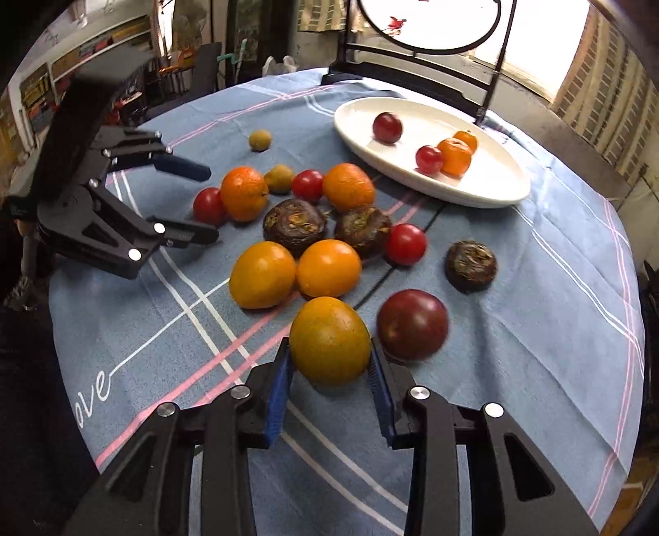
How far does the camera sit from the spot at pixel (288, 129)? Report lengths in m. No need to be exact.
0.28 m

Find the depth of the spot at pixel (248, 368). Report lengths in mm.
129 mm

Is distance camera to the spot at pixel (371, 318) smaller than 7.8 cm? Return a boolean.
False

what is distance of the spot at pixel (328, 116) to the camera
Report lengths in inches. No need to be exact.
13 in

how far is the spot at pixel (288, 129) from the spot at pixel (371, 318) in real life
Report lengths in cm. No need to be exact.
27 cm

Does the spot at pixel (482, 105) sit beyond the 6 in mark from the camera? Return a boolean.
True

